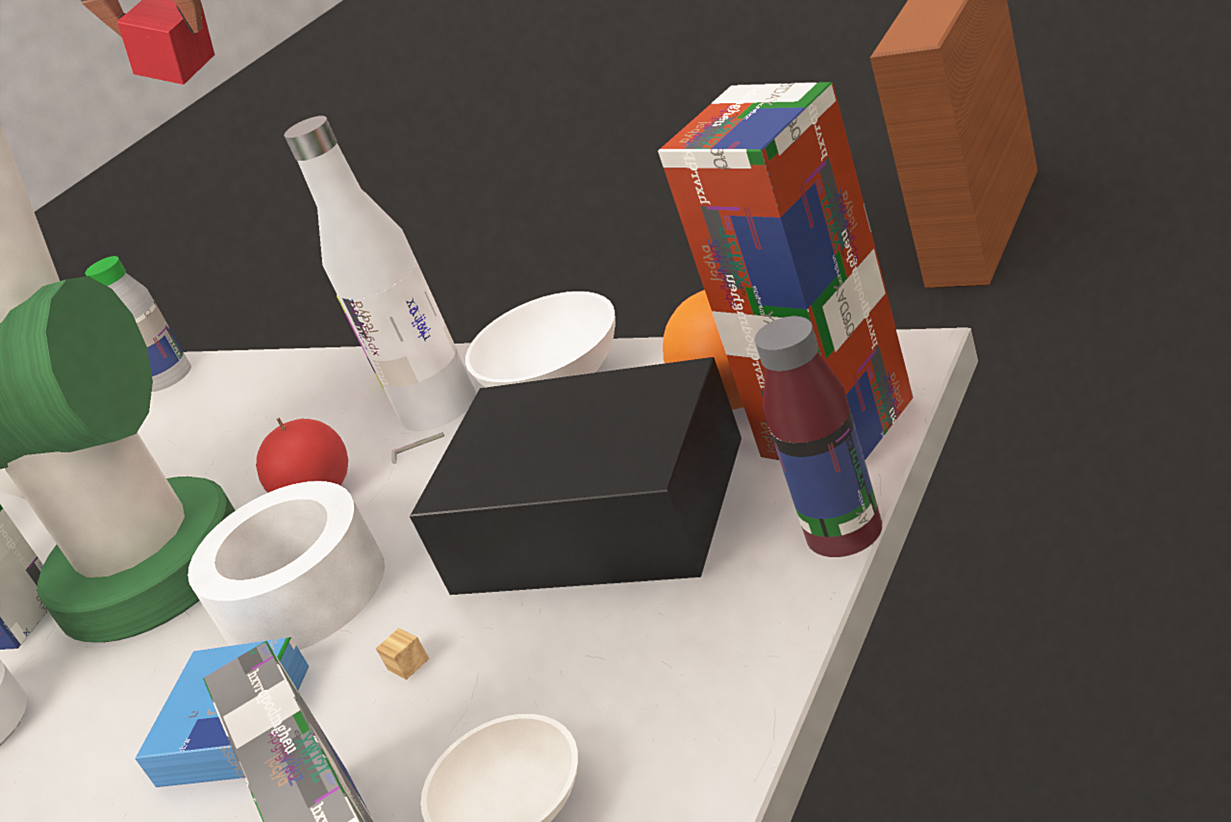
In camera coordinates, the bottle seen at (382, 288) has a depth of 0.97 m.
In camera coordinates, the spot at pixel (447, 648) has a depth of 0.82 m.
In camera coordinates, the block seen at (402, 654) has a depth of 0.80 m.
